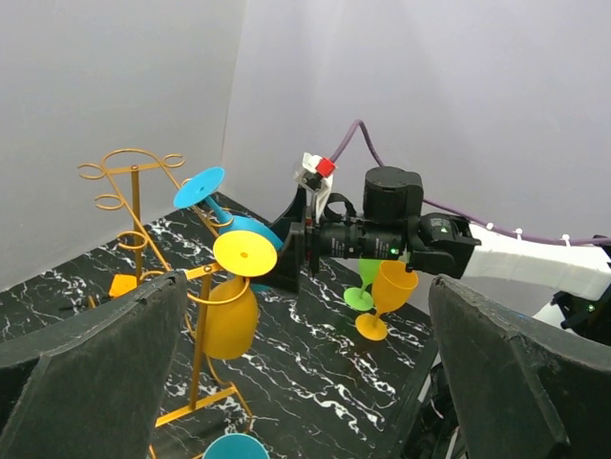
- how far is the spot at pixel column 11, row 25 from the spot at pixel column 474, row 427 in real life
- Approximately 738 mm.
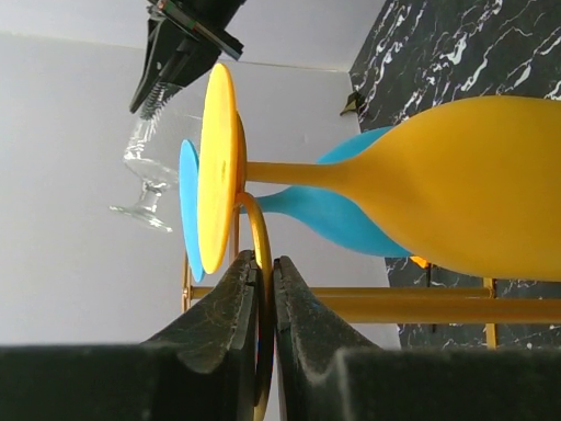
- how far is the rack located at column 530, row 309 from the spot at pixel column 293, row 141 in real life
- Approximately 677 mm.
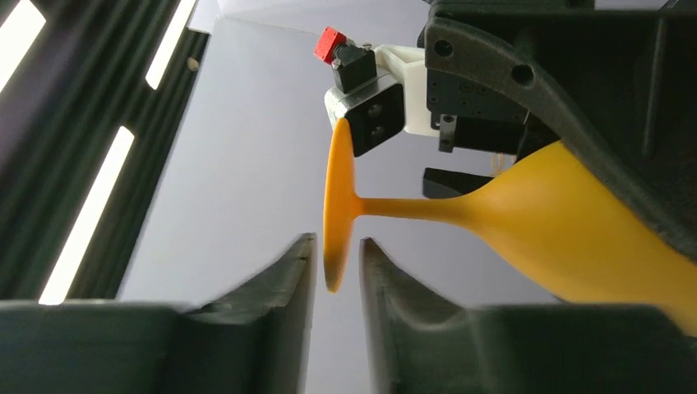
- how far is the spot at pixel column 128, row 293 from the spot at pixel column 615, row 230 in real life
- Approximately 783 mm.
